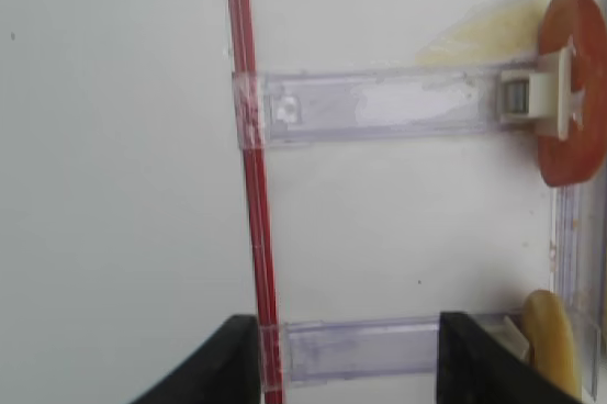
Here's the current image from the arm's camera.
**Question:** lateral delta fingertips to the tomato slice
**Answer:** Roughly 9.5 centimeters to the right.

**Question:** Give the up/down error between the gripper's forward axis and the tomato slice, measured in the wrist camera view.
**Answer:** 6.8 centimeters up in the wrist view.

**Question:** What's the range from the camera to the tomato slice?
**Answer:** 22.6 centimeters or so.

